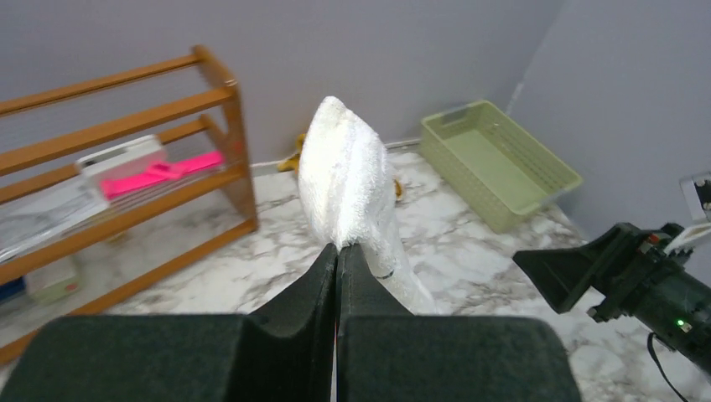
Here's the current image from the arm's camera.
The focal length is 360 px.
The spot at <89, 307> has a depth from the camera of 51.4 cm.
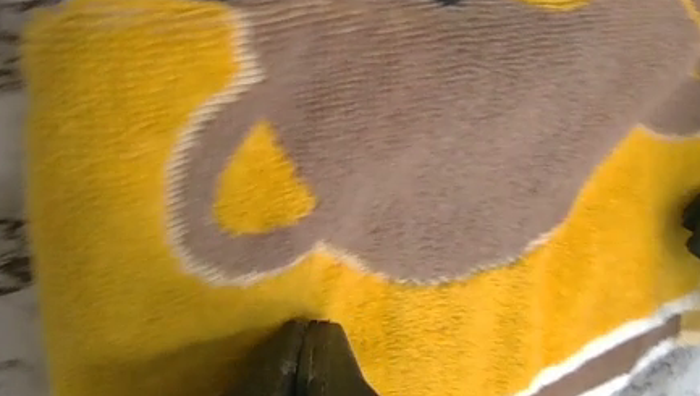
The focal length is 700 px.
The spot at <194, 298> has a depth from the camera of 12.2 cm.
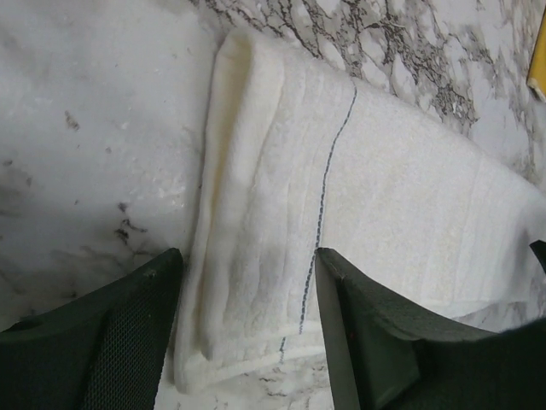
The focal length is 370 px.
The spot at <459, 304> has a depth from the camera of 35.9 cm.
